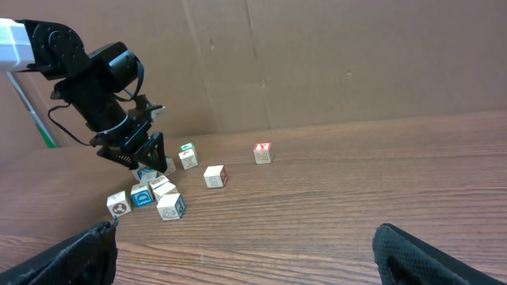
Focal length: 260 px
Prompt: Do you know how wide the cubes at pixel (170,207) is in inches?
Response: 1.6 inches.

Prompt: From the camera, how far is the cubes at pixel (170,207) in inches?
Response: 15.5 inches.

